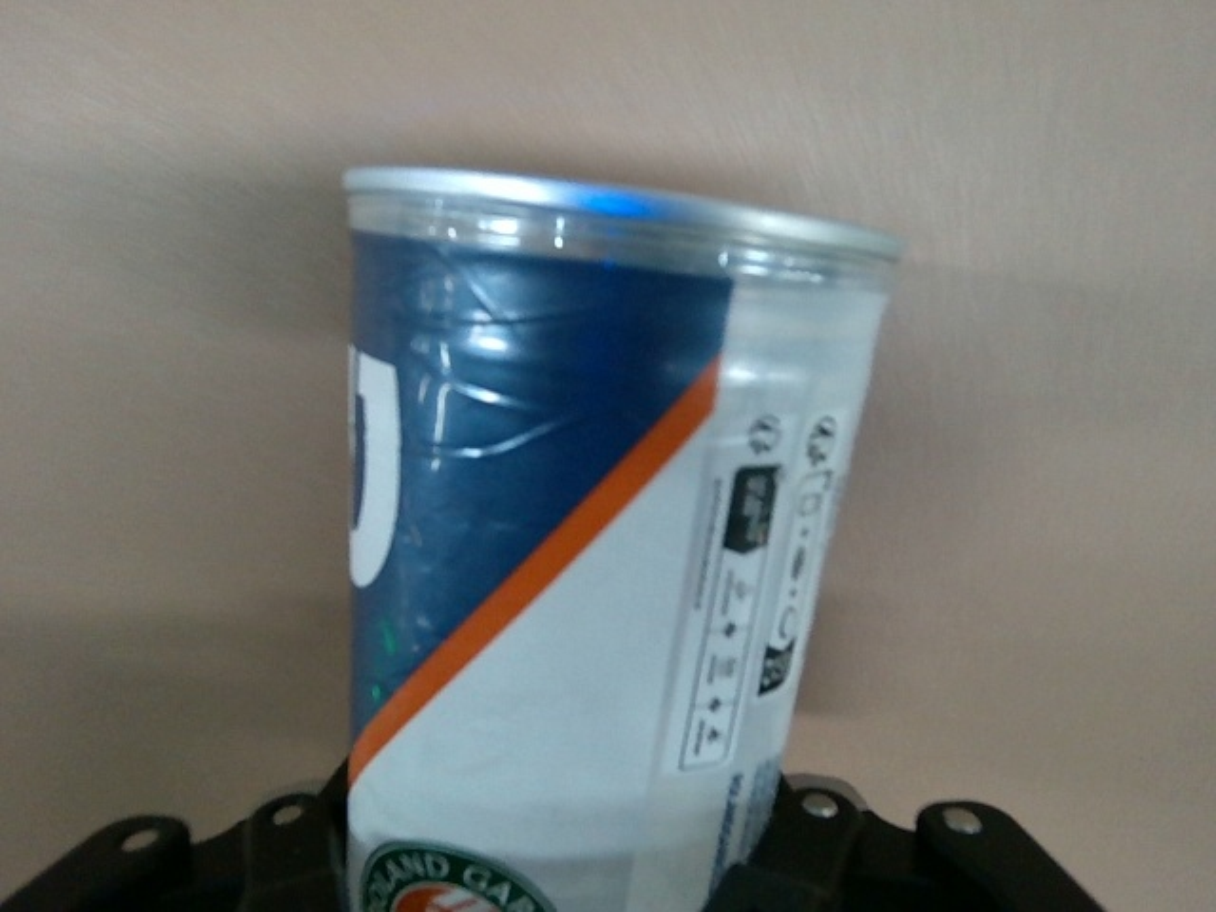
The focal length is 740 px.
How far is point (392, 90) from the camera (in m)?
0.128
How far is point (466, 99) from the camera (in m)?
0.128
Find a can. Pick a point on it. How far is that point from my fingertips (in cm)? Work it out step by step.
Where the fingertips would meet: pixel (564, 726), depth ≈ 16.4 cm
Can: pixel (610, 380), depth ≈ 7.4 cm
Ahead = object depth - fingertip depth = 7.4 - 16.4 = -9.0 cm
Right of the fingertips ≈ 1.1 cm
Down from the fingertips ≈ -6.8 cm
Total distance = sqrt(ahead^2 + right^2 + down^2) = sqrt((-9.0)^2 + 1.1^2 + (-6.8)^2) = 11.3 cm
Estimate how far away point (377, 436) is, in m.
0.085
